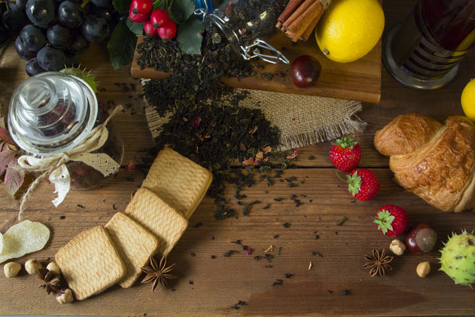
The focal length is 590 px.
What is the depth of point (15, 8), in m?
0.549
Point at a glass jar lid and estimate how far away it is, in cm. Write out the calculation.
Location: (51, 113)
Edge pixels: (10, 133), (93, 92)
Apparent size = √((93 − 10)² + (133 − 92)²) = 93 px
True size ≈ 7.2 cm
Depth = focal length × true size ÷ apparent size = 590 × 7.2 ÷ 93 = 45.7 cm
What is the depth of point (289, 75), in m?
0.524
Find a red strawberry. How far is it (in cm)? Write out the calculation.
Location: (362, 183)
Edge pixels: (337, 172), (377, 191)
Apparent size = √((377 − 337)² + (191 − 172)²) = 44 px
True size ≈ 4.0 cm
Depth = focal length × true size ÷ apparent size = 590 × 4.0 ÷ 44 = 53.6 cm
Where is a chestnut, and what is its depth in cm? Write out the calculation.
Location: (421, 238)
Edge pixels: (410, 251), (430, 226)
Apparent size = √((430 − 410)² + (251 − 226)²) = 32 px
True size ≈ 2.8 cm
Depth = focal length × true size ÷ apparent size = 590 × 2.8 ÷ 32 = 51.6 cm
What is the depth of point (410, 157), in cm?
52.9
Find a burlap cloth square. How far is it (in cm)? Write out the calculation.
Location: (296, 116)
Edge pixels: (147, 113), (365, 123)
Apparent size = √((365 − 147)² + (123 − 113)²) = 218 px
True size ≈ 21.1 cm
Depth = focal length × true size ÷ apparent size = 590 × 21.1 ÷ 218 = 57.1 cm
